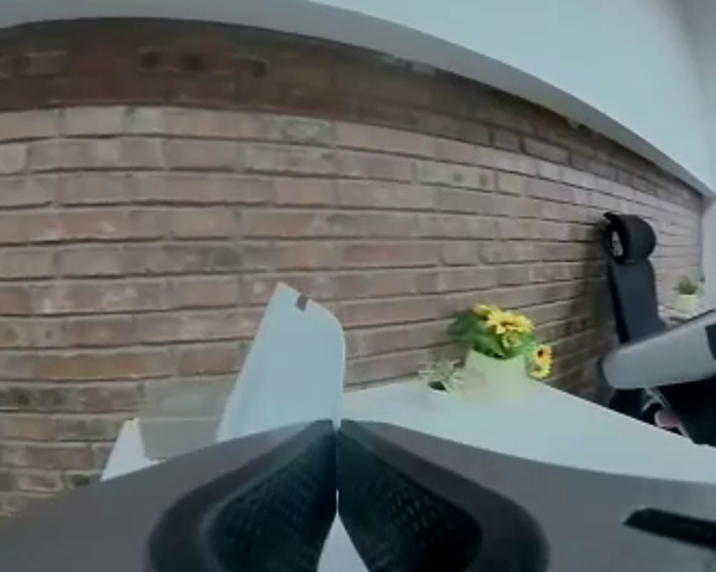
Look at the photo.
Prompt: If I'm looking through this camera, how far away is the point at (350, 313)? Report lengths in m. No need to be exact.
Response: 0.62 m

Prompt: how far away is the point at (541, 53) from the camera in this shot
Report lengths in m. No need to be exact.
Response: 0.61 m

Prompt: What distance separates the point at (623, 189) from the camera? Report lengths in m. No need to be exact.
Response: 1.07 m

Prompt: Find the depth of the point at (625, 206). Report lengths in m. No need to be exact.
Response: 1.09 m

